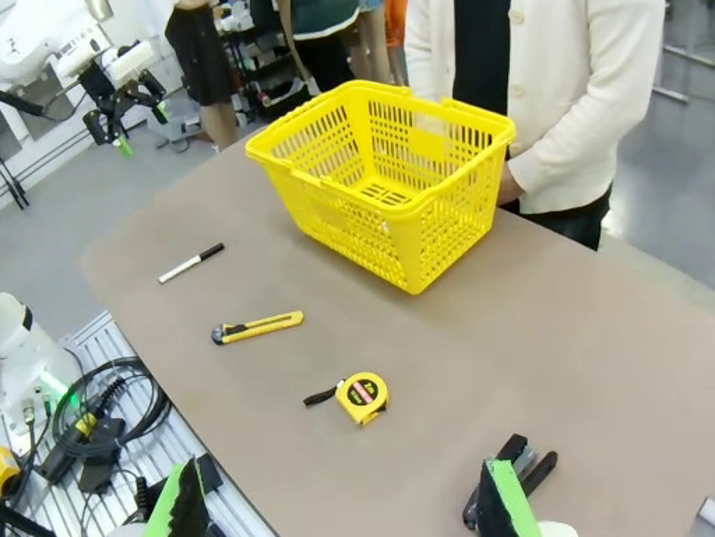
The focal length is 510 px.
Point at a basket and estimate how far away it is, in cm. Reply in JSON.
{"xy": [384, 176], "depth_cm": 91.8}
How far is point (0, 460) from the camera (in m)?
0.792
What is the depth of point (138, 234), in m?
1.027
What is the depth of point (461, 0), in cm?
69.5
